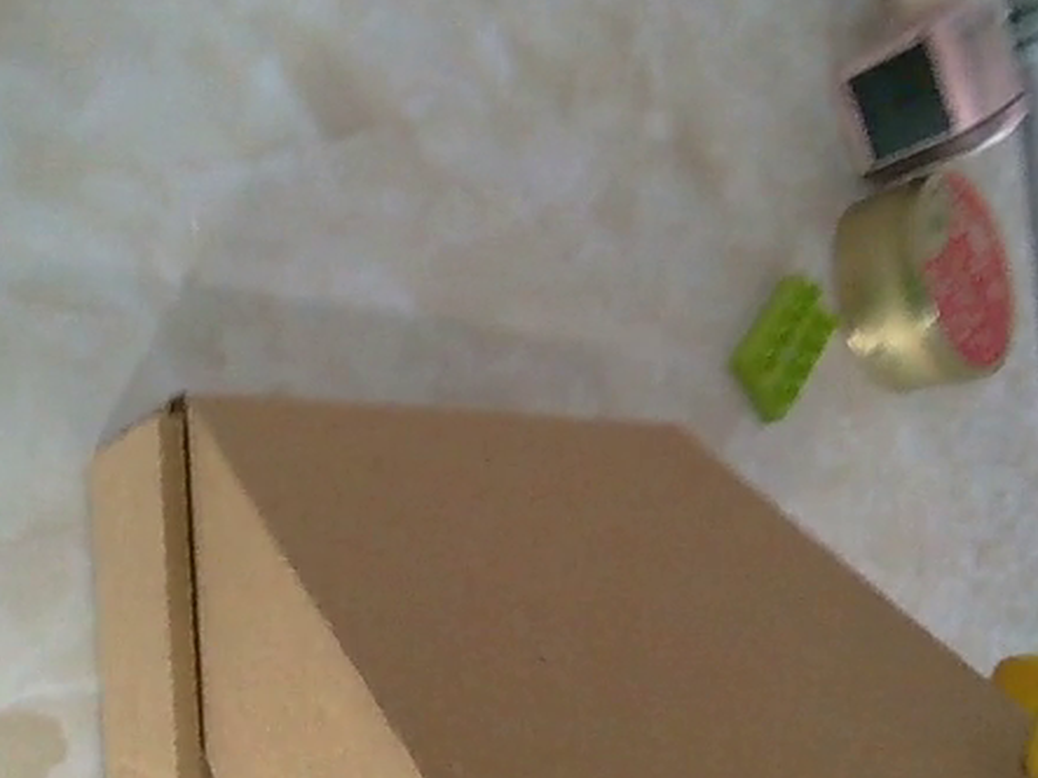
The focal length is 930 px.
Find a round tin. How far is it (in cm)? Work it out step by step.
Pixel: (922, 258)
Edges: (900, 186), (946, 382)
Size in the image = √((946 − 900)² + (382 − 186)²) = 201 px
True size ≈ 9.0 cm
Distance = focal length × true size / size in the image = 930 × 9.0 / 201 = 41.6 cm
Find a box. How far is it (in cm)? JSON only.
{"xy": [509, 662], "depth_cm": 14.3}
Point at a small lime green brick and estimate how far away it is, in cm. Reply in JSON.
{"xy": [776, 357], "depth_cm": 36.1}
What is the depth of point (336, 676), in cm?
13.3
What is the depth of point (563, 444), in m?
0.222
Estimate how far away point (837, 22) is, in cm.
44.7
